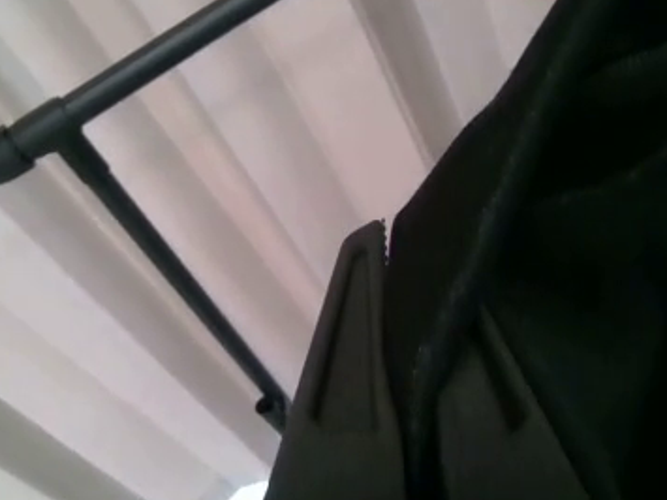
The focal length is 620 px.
Input: the camera and pixel (x=40, y=8) less than 44 cm apart? True or false?
Output: False
Input: Camera distance of pixel (x=372, y=164) (centimeters)? Round it.
Output: Roughly 110 cm
Input: does the camera sit more than 200 cm from pixel (x=339, y=104)
True or false?
Output: False
Input: What is the Euclidean distance between pixel (x=339, y=104) and pixel (x=40, y=8) (centimeters)? Round it.
Output: Roughly 45 cm
